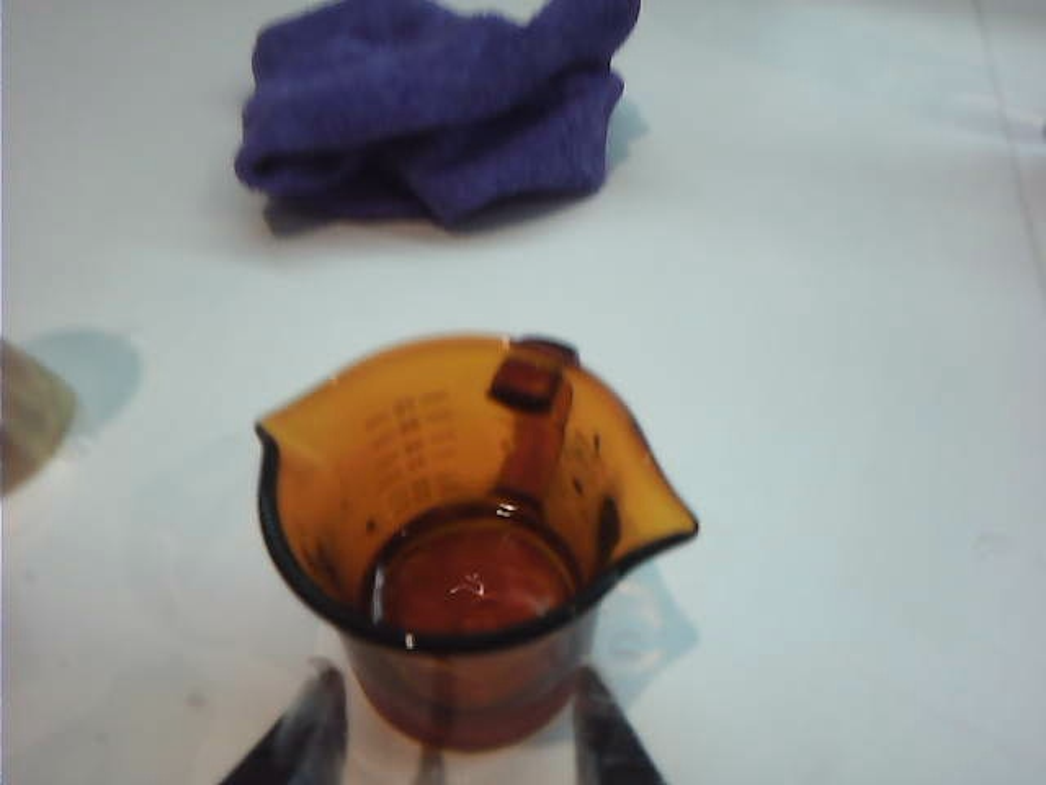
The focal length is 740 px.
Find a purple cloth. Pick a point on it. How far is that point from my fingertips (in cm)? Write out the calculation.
Where the fingertips would meet: at (462, 679), depth ≈ 9.6 cm
Purple cloth: at (389, 107), depth ≈ 22.9 cm
Ahead = object depth - fingertip depth = 22.9 - 9.6 = 13.3 cm
Right of the fingertips ≈ -3.5 cm
Down from the fingertips ≈ -12.4 cm
Straight-line distance = sqrt(ahead^2 + right^2 + down^2) = sqrt(13.3^2 + (-3.5)^2 + (-12.4)^2) = 18.5 cm
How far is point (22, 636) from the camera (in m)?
0.155
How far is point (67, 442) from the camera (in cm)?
19.0
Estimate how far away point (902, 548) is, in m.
0.175
